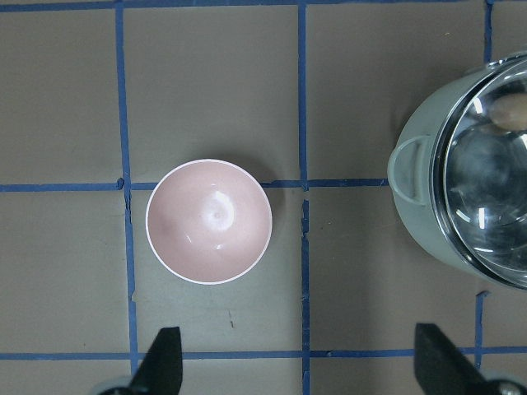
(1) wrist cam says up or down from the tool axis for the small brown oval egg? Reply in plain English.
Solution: As shown by the wrist cam, the gripper reaches the small brown oval egg in aim by moving up.
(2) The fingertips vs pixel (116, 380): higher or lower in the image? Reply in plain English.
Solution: In the image, the fingertips appear higher than pixel (116, 380).
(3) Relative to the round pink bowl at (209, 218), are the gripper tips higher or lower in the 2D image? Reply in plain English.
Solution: The gripper tips are lower in the 2D image.
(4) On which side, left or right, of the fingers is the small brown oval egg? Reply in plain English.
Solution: Compared with the jaws, the small brown oval egg is off to the right.
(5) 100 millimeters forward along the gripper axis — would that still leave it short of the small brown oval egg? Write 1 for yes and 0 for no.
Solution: 1
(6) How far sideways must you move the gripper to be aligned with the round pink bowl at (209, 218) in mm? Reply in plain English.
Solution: The sideways correction needed to align the end effector with the round pink bowl is 88 millimeters left.
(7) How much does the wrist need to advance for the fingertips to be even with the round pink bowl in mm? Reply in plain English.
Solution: The forward offset of the round pink bowl from the gripper's fingertips along the gripper's pointing direction is 352 millimeters.
